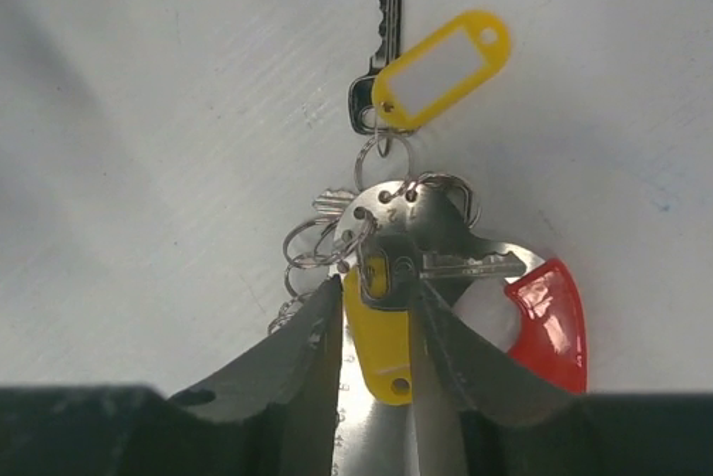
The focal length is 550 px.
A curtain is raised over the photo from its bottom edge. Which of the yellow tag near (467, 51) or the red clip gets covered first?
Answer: the red clip
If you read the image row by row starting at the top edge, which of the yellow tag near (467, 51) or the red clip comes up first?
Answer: the yellow tag
